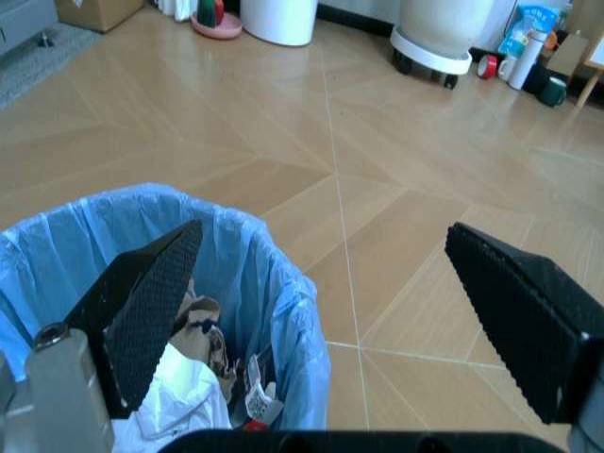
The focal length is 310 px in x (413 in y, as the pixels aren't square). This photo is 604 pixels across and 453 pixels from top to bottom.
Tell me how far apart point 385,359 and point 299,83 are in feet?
2.844

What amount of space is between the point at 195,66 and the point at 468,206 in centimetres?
94.5

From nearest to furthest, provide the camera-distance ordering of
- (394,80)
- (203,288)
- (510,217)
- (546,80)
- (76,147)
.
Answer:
(203,288)
(76,147)
(510,217)
(394,80)
(546,80)

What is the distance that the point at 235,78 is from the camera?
107.1 cm

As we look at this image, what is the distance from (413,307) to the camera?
0.609m

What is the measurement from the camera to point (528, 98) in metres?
1.666

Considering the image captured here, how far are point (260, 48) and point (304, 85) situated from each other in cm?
28.9

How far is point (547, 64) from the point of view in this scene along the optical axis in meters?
1.643

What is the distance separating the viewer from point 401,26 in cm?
146.5

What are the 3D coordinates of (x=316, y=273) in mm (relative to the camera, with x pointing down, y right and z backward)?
(66, 32, -608)

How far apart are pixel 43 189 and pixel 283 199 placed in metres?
0.484

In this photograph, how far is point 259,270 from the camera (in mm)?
266

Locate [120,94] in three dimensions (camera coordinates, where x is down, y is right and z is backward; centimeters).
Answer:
(-28.5, -51.1, -86.0)

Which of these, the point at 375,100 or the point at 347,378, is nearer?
the point at 347,378

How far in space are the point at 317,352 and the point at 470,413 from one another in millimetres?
425

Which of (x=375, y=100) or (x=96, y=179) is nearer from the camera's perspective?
(x=96, y=179)

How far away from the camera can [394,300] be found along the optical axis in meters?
0.610

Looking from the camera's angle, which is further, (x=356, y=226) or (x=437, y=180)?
(x=437, y=180)

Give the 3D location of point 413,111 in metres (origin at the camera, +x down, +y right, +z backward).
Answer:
(-0.350, 0.451, -1.216)

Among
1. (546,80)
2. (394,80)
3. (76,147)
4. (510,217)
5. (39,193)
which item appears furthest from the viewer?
(546,80)

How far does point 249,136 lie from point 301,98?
0.302m

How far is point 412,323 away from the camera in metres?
0.584

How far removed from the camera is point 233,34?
1293 mm
